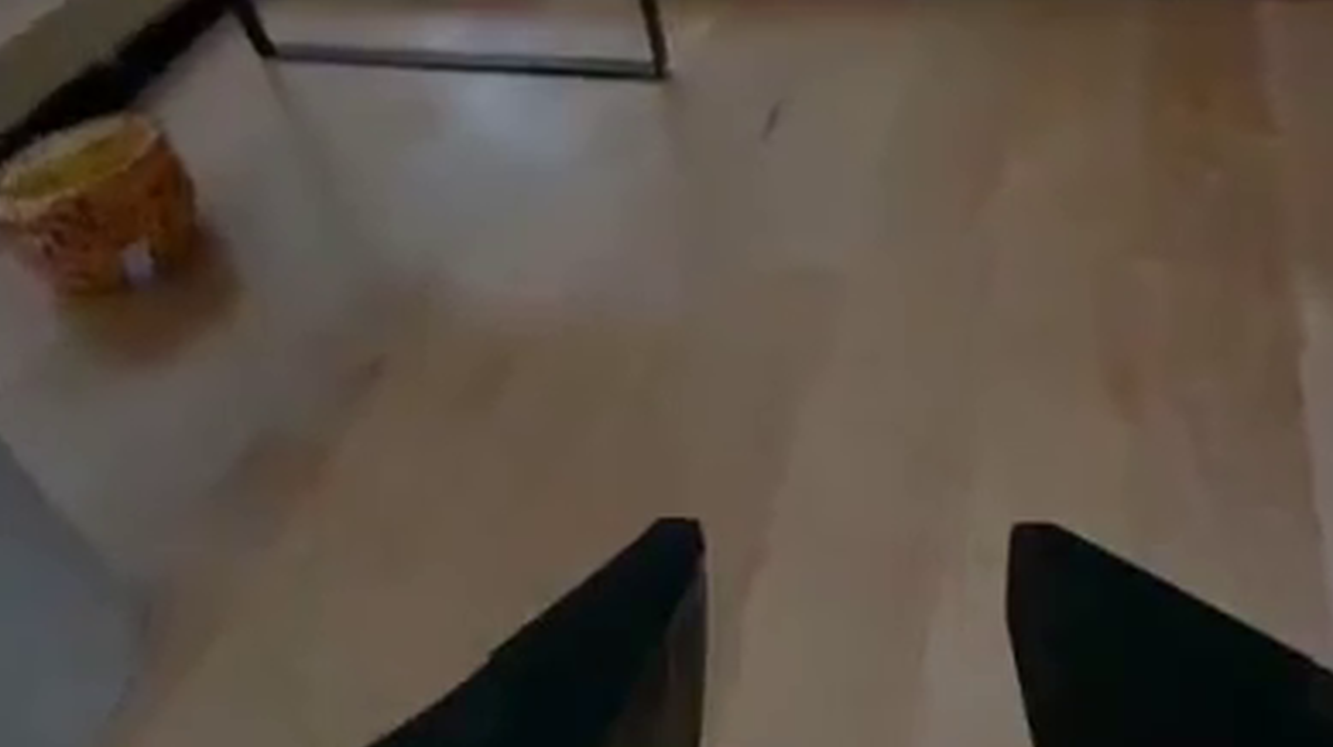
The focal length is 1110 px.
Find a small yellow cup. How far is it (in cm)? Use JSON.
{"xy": [94, 203], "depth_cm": 38.1}
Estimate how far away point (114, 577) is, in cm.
28.5
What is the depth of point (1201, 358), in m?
0.31
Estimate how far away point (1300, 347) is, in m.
0.31
